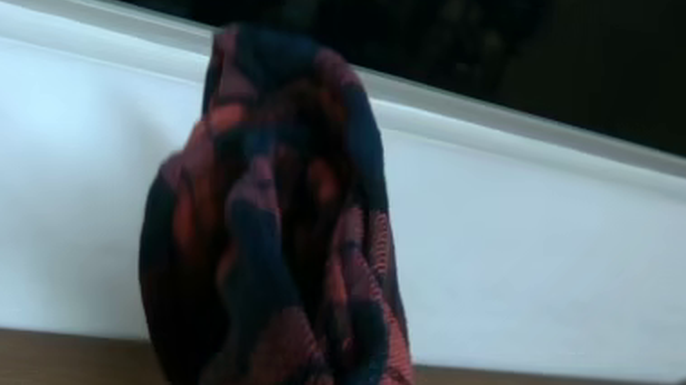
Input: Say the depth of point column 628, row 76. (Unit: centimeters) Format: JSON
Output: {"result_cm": 62.4}
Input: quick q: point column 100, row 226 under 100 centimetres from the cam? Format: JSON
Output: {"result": true}
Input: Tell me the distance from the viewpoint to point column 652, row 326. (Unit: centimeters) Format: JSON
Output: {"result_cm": 88.4}
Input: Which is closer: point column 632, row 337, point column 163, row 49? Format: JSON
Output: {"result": "point column 163, row 49"}
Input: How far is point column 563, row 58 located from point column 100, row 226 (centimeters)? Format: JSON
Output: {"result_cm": 47.9}
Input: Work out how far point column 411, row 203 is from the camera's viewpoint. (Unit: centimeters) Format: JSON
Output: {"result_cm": 60.9}
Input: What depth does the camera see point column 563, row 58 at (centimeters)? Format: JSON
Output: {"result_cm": 59.3}
